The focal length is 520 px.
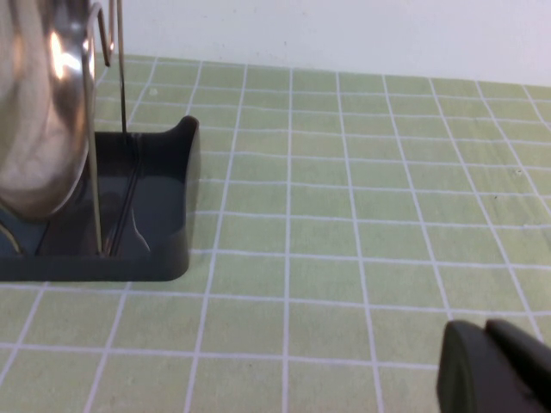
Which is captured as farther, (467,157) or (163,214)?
(467,157)

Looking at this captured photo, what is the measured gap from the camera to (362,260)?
344mm

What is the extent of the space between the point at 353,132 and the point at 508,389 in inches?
15.31

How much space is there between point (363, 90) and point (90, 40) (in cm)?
30.6

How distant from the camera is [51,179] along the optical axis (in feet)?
0.996

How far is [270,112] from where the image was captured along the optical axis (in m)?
0.475

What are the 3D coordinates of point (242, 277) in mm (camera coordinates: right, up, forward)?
(-20, -37, 325)

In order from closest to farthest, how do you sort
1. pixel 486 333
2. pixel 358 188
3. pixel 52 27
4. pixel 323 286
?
pixel 486 333 < pixel 52 27 < pixel 323 286 < pixel 358 188

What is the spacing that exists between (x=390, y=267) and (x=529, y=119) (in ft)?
0.852

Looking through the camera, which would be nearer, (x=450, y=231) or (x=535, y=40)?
(x=450, y=231)

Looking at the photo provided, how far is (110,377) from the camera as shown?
0.882 ft

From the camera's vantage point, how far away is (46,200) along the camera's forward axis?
31.3 centimetres

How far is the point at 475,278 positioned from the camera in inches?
13.38

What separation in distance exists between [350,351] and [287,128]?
22.7cm

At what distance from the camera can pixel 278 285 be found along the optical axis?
32.3 centimetres

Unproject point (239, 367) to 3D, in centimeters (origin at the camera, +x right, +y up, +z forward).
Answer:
(-1.8, -8.0, 27.8)

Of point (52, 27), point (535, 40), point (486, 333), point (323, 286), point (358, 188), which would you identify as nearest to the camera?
point (486, 333)

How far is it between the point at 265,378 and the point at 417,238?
154 mm

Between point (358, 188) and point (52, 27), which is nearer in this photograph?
point (52, 27)

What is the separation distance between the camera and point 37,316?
293 mm

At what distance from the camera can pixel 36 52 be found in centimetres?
26.7

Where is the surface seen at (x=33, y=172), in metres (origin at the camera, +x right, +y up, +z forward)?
(-0.136, 0.026, 0.297)

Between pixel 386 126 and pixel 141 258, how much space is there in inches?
10.52
